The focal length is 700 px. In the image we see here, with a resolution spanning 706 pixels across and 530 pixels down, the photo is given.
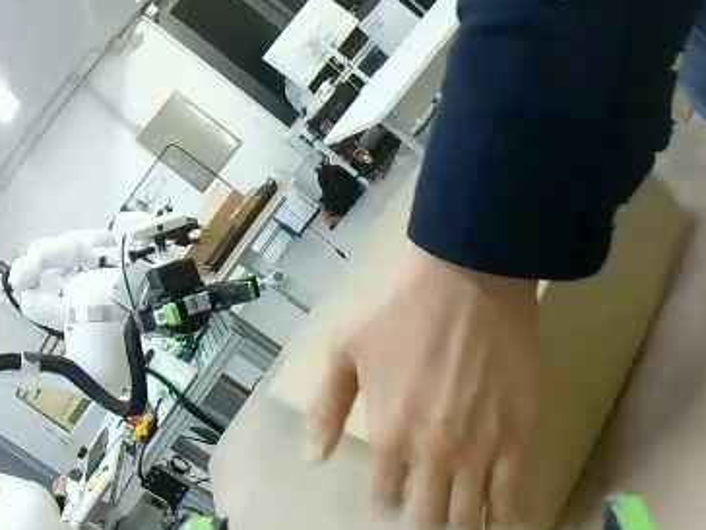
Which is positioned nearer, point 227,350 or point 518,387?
point 518,387

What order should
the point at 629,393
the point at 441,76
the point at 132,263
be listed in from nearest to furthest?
the point at 629,393 < the point at 132,263 < the point at 441,76

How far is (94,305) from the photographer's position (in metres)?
0.864

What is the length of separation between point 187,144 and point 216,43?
36.30 inches

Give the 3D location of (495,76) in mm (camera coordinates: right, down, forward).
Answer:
(63, -84, 301)

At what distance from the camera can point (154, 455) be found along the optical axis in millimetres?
2169

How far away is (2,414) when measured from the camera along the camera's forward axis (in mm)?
5511

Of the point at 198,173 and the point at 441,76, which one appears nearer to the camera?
the point at 441,76

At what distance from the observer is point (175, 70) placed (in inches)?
226.09

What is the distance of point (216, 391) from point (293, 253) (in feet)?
8.991

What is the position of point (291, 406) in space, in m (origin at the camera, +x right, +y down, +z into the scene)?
(-0.080, 0.182, 0.890)

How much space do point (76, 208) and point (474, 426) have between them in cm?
576.8

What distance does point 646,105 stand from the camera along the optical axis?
11.64 inches

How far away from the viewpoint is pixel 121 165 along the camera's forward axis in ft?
18.555

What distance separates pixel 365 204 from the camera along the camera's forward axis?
467.9cm

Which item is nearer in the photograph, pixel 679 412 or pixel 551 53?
pixel 551 53

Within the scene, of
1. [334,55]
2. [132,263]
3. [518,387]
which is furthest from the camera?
[334,55]

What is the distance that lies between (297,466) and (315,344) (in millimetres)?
250

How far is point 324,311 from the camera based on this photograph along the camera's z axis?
104.2 centimetres

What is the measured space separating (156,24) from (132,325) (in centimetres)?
541.8

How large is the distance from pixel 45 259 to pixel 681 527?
7.101 ft

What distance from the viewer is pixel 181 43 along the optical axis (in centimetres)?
572.5

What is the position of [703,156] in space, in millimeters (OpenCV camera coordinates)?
(262, -86, 479)
